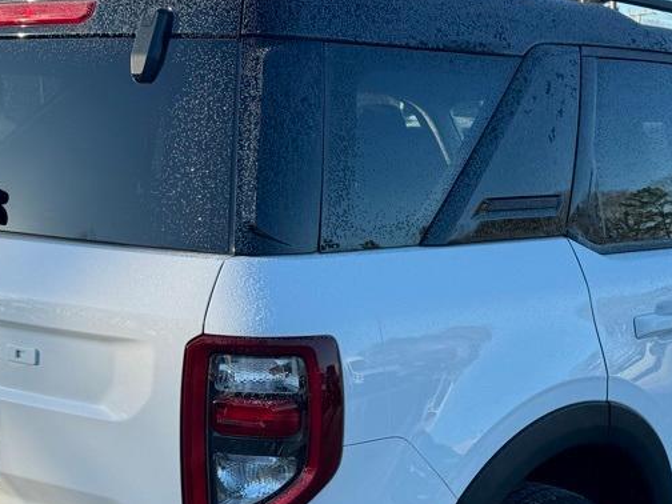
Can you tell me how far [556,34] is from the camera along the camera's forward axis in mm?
2736

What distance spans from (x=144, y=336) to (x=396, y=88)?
2.41 ft

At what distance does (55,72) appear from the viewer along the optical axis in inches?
93.6

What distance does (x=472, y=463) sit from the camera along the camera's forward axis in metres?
2.20

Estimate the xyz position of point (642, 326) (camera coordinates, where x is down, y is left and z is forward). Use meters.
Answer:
(0.17, -0.71, 2.66)

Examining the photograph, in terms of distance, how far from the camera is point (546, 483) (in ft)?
8.66

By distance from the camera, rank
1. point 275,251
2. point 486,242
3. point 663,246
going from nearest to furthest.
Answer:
point 275,251, point 486,242, point 663,246

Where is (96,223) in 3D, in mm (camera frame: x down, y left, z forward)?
(-54, 461, 2230)

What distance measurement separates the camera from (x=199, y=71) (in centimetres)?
217

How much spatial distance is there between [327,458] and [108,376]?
1.41 ft

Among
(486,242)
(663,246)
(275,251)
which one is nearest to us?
(275,251)

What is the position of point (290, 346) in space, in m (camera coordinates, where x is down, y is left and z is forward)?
(0.16, 0.08, 1.96)

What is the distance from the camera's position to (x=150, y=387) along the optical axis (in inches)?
79.7

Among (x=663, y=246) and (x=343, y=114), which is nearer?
(x=343, y=114)

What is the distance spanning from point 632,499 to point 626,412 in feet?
1.06

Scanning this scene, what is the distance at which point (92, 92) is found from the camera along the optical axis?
2.31 meters

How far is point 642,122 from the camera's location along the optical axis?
9.67 ft

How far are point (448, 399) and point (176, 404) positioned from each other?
1.71 ft

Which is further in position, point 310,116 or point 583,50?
point 583,50

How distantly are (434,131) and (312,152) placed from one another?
361mm

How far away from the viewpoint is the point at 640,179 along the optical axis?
2.92 m

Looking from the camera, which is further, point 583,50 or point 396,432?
point 583,50

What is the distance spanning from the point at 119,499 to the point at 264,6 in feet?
3.09
